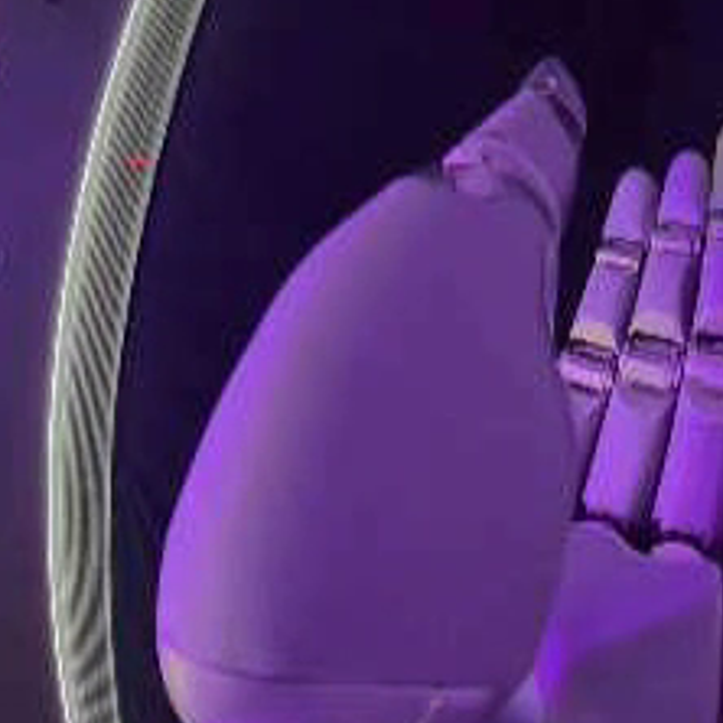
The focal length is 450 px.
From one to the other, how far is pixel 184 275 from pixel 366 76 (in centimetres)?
66.1

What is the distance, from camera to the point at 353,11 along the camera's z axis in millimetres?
852

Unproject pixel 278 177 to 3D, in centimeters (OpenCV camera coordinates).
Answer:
(-19.2, -31.4, 94.8)

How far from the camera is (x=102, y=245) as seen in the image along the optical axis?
1314mm

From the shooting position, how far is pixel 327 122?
2.840ft

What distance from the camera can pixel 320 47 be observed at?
0.906 m

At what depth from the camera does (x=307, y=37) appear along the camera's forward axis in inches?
37.06

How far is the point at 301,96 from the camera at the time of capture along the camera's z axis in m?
0.928

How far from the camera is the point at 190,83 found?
1.304 metres

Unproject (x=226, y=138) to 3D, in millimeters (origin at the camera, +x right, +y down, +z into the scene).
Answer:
(-377, -449, 1106)

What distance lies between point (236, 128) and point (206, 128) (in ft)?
0.548

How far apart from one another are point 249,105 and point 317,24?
249 millimetres

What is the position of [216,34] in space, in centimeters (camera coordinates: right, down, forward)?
(-51.0, -79.3, 124.5)

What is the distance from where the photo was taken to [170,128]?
1.348 meters

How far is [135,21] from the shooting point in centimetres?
129.8

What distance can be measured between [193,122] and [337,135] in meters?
0.652

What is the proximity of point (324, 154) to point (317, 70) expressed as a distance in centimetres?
18.5

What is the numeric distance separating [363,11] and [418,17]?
16.3 centimetres
